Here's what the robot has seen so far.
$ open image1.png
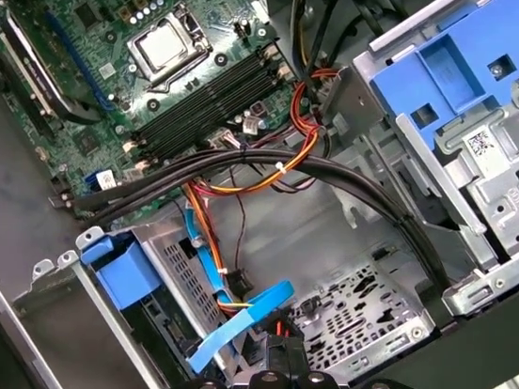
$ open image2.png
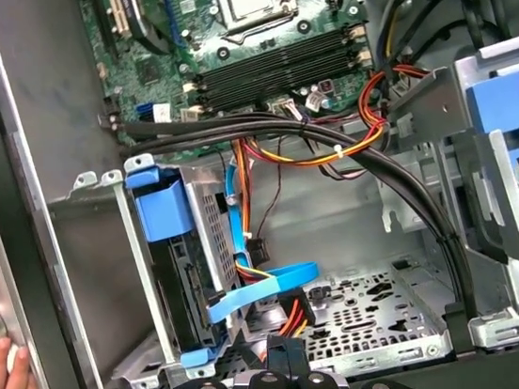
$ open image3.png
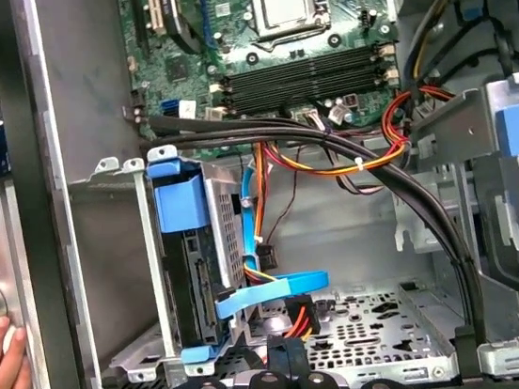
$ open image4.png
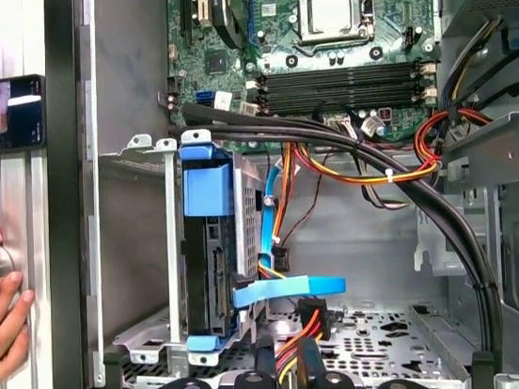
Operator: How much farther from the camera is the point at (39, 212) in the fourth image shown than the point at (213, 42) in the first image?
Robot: 6.8 cm
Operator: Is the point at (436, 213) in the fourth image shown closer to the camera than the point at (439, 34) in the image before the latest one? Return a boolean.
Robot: true
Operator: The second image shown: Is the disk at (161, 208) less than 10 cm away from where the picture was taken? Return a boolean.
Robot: false
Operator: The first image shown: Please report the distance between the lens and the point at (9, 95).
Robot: about 35.6 cm
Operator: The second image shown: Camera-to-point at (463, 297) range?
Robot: about 19.9 cm
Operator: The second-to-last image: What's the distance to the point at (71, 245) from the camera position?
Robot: about 20.8 cm
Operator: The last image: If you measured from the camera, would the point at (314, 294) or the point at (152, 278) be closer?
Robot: the point at (314, 294)
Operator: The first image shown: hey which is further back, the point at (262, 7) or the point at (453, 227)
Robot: the point at (262, 7)
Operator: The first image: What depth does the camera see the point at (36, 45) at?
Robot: about 28.5 cm
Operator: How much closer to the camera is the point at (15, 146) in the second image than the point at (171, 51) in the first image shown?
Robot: 13.5 cm
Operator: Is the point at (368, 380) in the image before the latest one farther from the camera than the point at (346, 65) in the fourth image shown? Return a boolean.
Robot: false
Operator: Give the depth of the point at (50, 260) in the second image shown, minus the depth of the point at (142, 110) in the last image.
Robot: -11.4 cm
